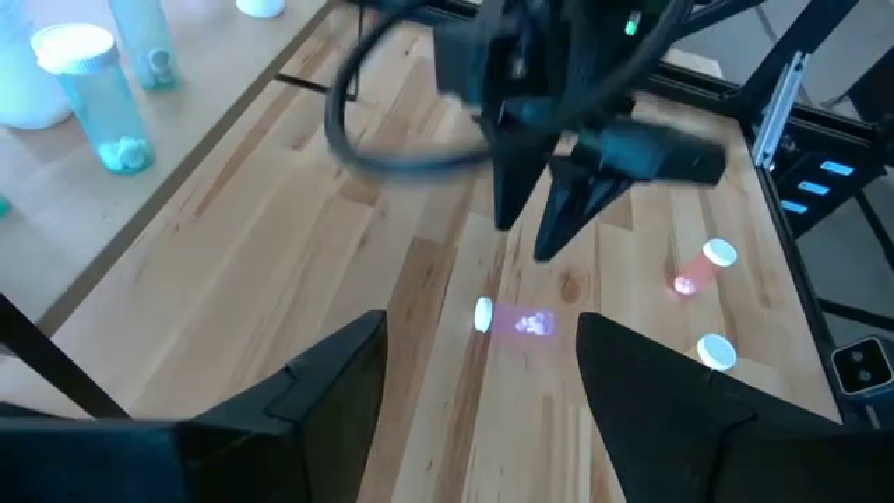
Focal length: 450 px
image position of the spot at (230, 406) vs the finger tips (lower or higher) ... lower
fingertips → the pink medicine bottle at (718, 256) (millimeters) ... 366
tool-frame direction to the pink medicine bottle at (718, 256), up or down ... down
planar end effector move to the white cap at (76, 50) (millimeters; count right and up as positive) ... -154, +71
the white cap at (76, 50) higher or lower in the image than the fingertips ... higher
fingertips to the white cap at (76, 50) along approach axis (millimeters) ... 92
